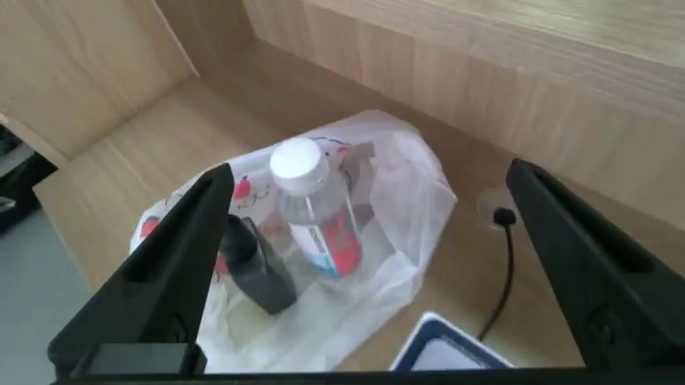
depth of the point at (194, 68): 26in.
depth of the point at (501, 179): 17in.
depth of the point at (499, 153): 18in.
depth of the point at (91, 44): 22in.
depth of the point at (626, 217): 15in.
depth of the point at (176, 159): 21in.
